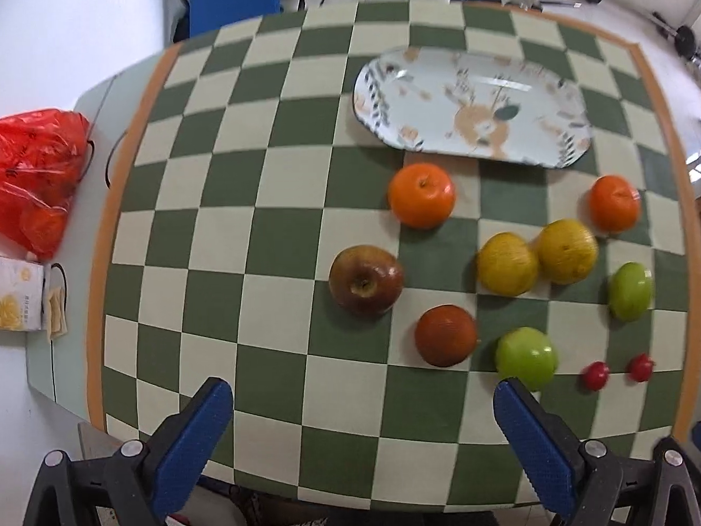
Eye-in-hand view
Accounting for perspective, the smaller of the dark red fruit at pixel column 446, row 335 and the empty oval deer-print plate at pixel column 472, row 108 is the dark red fruit.
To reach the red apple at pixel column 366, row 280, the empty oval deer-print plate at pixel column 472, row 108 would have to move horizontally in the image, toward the left.
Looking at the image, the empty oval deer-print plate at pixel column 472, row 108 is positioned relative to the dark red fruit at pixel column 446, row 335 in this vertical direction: up.
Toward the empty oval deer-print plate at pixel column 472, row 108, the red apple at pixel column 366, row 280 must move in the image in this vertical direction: up.
